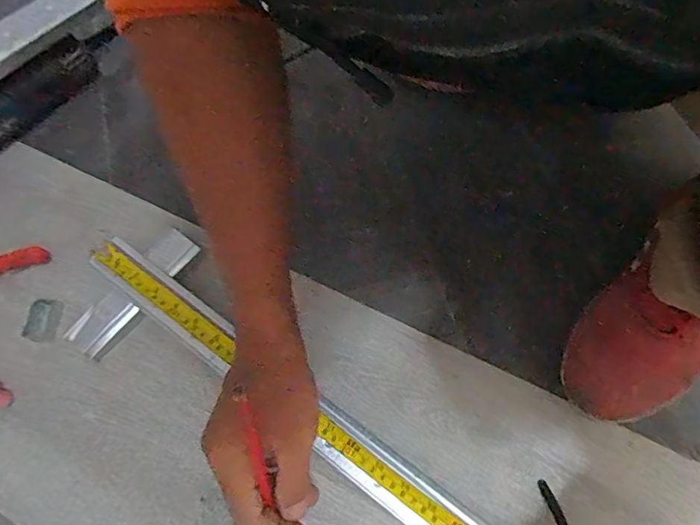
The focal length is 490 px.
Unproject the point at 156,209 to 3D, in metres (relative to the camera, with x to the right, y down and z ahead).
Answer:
(-0.205, -0.057, 0.558)

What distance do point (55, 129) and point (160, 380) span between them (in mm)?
348

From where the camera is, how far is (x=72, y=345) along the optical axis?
0.505 metres

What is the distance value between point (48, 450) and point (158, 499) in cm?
11.2

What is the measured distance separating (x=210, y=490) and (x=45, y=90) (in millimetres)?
483

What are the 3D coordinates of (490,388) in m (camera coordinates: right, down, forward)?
(0.130, 0.115, 0.441)

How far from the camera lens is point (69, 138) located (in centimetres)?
62.3

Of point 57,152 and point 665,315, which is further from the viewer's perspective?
point 57,152

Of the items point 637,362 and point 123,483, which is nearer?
point 637,362

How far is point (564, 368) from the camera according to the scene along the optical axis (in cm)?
42.5

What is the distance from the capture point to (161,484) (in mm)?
455

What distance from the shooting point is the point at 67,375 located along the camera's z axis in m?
0.497

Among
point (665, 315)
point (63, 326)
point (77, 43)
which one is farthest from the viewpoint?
point (77, 43)

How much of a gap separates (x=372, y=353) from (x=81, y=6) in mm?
499

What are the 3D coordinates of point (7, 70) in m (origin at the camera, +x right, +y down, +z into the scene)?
(-0.351, -0.199, 0.552)

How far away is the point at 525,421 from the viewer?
424 millimetres

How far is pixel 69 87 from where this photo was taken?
2.061 ft

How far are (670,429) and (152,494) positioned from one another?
1.494ft

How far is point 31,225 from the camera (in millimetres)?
567

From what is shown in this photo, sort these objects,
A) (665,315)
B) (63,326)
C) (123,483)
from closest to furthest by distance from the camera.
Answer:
(665,315)
(123,483)
(63,326)

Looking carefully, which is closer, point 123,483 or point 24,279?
point 123,483

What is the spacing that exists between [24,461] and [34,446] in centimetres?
1.4

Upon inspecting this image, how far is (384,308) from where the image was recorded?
0.492 metres
